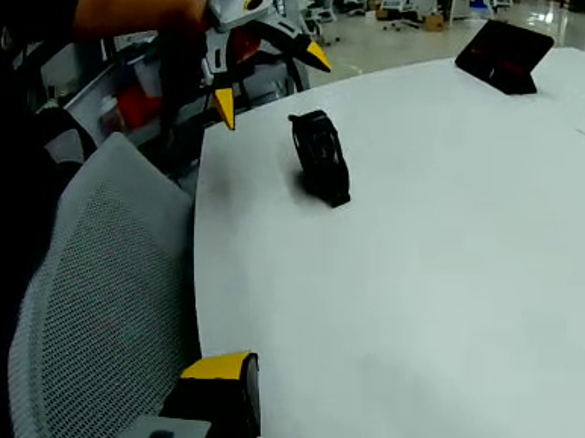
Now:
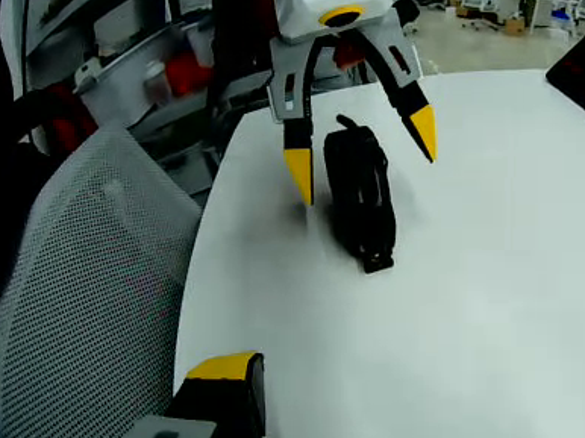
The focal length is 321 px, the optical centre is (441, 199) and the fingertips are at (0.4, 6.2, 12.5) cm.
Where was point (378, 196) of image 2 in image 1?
[334, 152]
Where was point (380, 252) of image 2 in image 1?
[340, 193]
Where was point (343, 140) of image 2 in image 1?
[306, 121]
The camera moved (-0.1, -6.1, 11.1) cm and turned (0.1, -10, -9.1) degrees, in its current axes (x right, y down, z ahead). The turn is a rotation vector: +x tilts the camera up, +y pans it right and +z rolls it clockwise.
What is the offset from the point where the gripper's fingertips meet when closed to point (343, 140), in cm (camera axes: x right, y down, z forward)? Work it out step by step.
Same point in image 1: (306, 121)
Lens distortion: too large to triangulate
Depth ~ 24.7 cm
Right of the camera ~ -7.9 cm
Down from the camera ~ -4.8 cm
Offset = (right, down, depth) - fingertips = (-7.9, -4.8, 24.7) - (0.4, 6.2, 12.5) = (-8.3, -11.0, 12.2) cm
Would the fingertips close on that exact spot? no
